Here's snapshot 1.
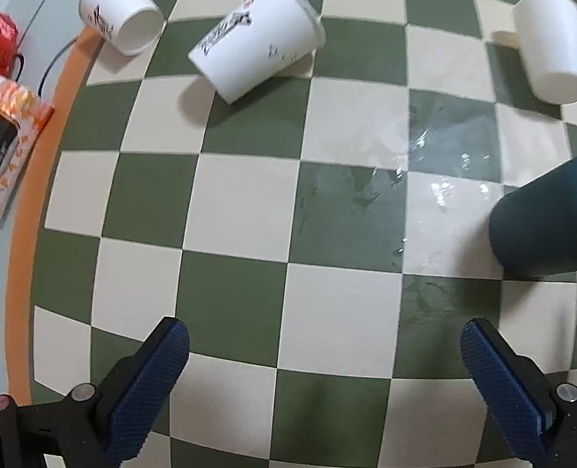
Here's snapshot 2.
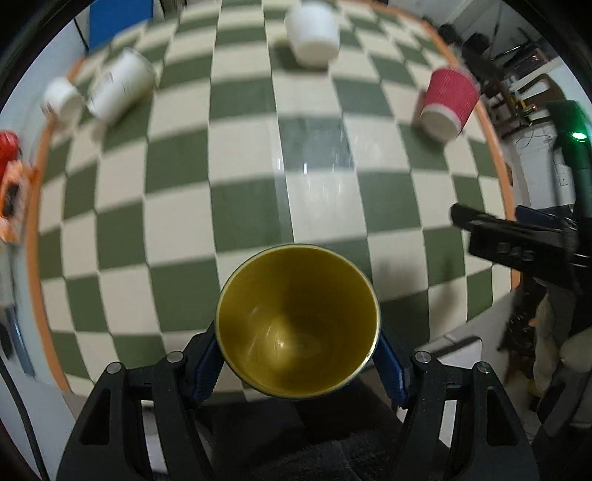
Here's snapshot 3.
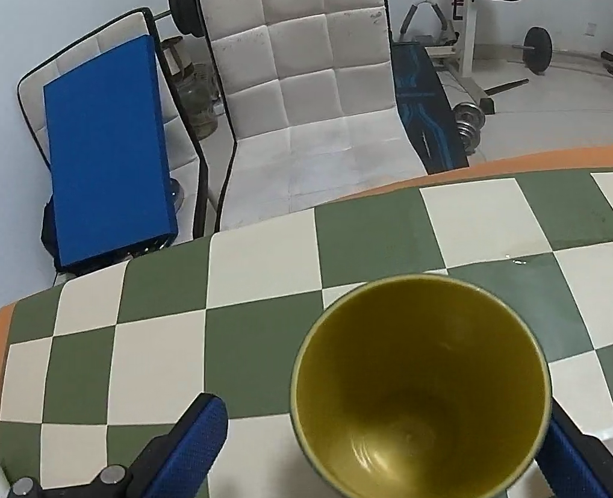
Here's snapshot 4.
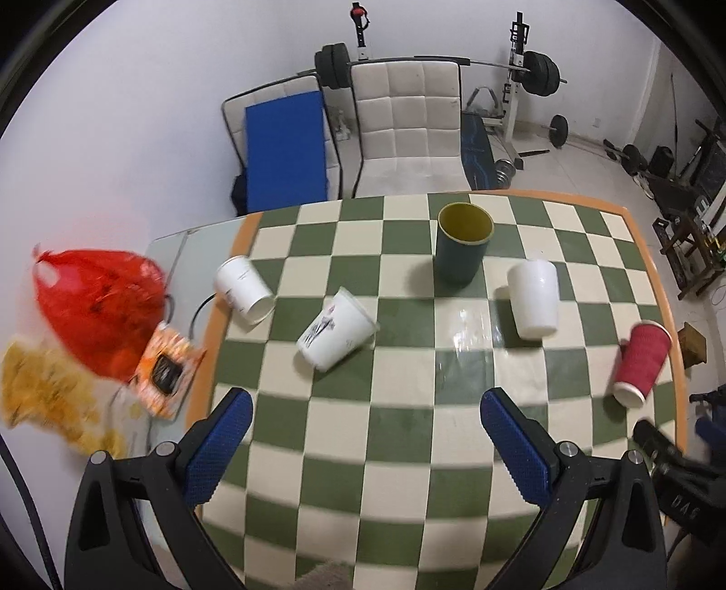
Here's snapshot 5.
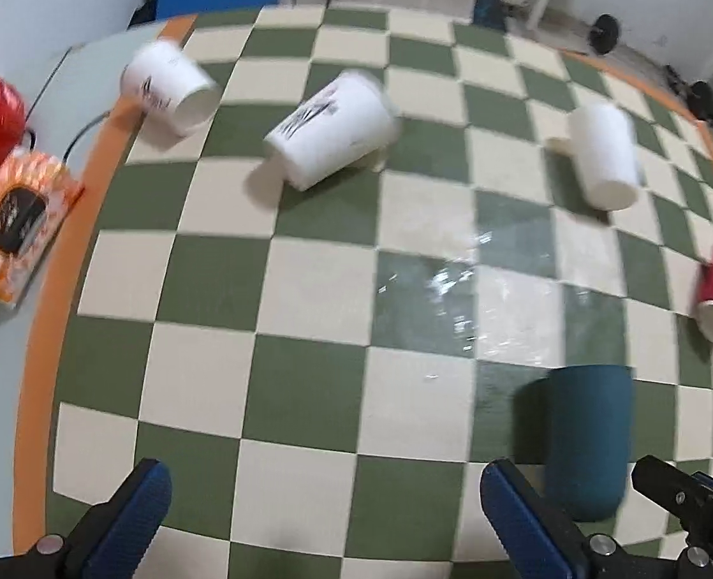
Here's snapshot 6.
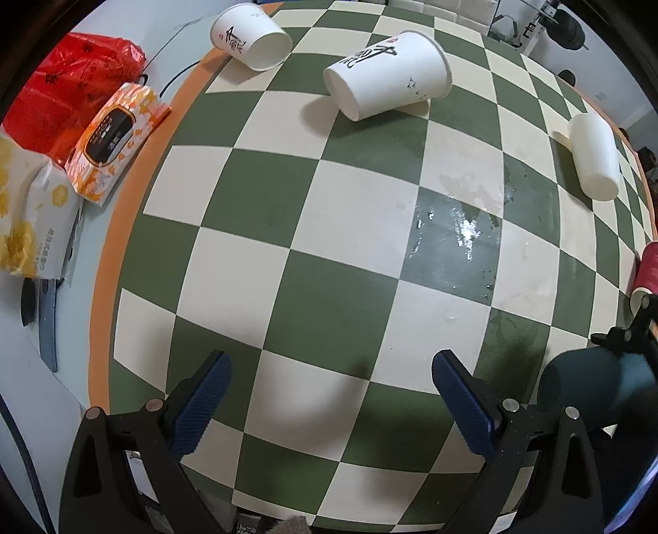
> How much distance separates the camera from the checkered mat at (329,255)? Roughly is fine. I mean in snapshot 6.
17 cm
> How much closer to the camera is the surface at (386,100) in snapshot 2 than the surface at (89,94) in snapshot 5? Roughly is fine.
10 cm
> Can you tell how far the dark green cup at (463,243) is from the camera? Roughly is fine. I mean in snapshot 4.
30 cm
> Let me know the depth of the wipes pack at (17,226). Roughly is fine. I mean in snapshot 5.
23 cm
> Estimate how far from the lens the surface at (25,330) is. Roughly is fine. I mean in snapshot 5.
25 cm
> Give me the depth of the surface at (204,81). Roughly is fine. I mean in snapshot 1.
27 cm
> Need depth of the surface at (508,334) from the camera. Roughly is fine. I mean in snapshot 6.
16 cm
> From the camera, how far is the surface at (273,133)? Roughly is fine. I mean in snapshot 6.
19 cm
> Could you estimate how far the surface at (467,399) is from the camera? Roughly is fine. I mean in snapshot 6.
7 cm
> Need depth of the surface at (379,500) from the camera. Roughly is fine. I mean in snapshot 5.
23 cm
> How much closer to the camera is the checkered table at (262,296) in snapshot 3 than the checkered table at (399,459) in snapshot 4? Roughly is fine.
6 cm
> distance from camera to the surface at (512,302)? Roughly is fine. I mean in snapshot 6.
17 cm
